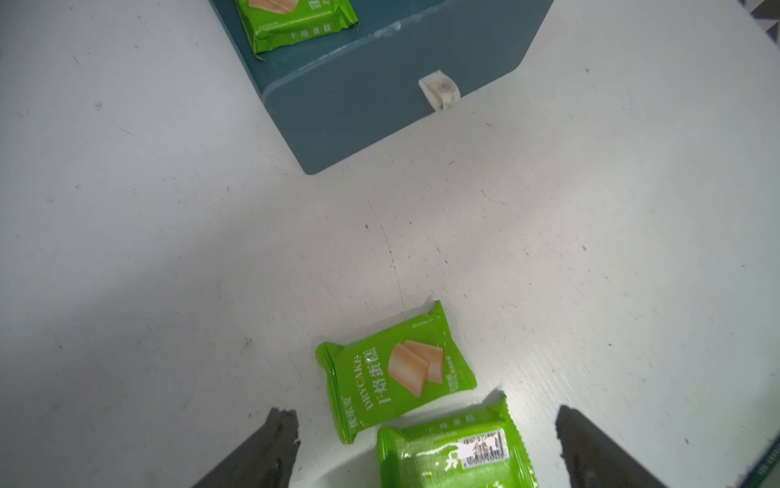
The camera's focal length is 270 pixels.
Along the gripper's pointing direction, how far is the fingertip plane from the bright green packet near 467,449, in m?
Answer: 0.028
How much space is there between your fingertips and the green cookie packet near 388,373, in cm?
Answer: 6.2
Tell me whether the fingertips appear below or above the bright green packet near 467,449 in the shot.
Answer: above
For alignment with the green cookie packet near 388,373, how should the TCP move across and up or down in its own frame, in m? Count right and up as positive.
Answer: (-0.013, -0.036)
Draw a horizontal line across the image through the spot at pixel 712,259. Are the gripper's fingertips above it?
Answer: no
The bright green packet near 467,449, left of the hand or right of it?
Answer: right
